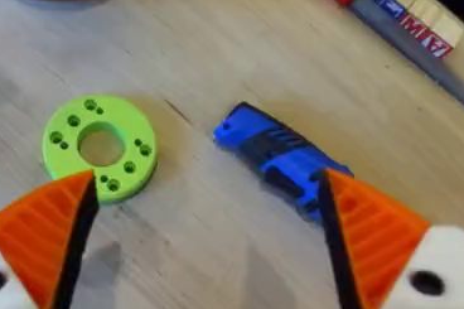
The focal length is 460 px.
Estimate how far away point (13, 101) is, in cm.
37.6
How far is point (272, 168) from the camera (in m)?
0.378
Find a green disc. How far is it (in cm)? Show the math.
Position in the image: (93, 114)
Edge pixels: (50, 119), (152, 171)
Size in pixels = sqrt((152 - 50)^2 + (171 - 119)^2) = 114 px
Physical size ≈ 8.9 cm
Distance from the camera = focal length * physical size / size in pixels = 460 * 8.9 / 114 = 35.9 cm
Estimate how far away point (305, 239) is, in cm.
39.4
